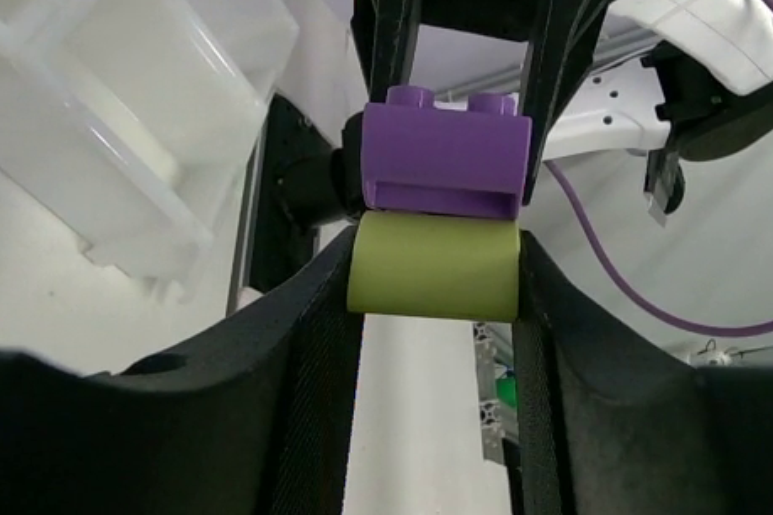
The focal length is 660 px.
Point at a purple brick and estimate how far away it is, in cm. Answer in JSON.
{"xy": [431, 160], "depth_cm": 12.3}
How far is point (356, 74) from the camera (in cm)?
80.9
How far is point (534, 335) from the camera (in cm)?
9.7
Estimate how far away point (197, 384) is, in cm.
6.5
